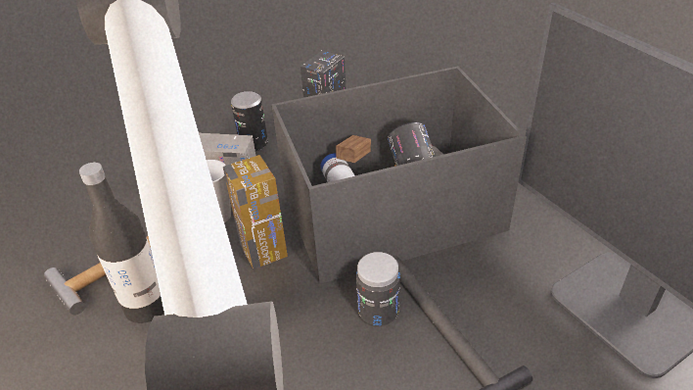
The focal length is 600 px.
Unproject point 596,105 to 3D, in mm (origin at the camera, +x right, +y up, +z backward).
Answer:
(371, 133, -884)

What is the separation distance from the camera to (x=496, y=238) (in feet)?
3.74

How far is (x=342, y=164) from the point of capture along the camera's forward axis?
1.13 m

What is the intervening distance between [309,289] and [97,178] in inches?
15.73

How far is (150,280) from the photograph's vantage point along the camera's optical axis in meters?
0.98

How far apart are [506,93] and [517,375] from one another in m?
0.84

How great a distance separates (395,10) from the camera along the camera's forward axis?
1922 millimetres

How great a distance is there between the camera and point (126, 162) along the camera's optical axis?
4.503ft

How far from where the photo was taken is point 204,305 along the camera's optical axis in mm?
459

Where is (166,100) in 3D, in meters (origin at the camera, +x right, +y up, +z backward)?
(-0.167, 0.088, -0.569)

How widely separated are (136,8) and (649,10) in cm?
172.8

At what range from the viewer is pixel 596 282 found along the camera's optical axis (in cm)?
103.3

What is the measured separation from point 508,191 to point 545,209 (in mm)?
158

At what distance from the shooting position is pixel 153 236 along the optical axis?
0.51 meters

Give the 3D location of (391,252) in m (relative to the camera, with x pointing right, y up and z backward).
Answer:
(0.080, -0.103, -1.083)

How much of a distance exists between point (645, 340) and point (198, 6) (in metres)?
1.66

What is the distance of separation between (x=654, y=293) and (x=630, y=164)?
0.22 meters

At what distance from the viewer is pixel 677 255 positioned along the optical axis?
0.86 metres
